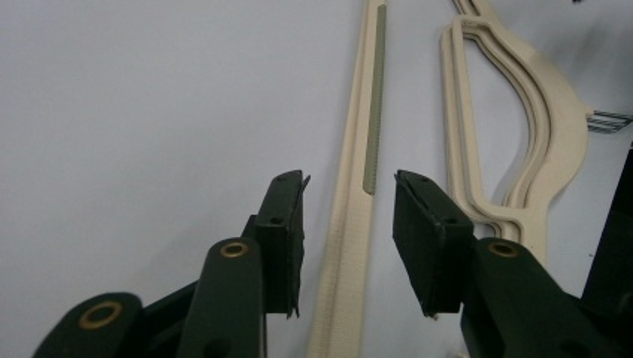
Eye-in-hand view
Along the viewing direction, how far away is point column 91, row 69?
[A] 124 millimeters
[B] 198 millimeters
[B]
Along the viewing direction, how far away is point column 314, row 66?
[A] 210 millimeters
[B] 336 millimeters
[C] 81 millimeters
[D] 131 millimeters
[A]
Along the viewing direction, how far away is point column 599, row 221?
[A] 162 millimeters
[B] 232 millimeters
[A]
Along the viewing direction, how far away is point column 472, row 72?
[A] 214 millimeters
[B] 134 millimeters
[A]
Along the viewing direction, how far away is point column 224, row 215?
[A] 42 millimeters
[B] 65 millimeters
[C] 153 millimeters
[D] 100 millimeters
[C]
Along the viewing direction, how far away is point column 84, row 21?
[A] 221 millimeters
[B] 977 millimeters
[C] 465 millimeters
[A]
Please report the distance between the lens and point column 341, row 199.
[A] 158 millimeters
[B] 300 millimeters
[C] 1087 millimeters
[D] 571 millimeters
[A]
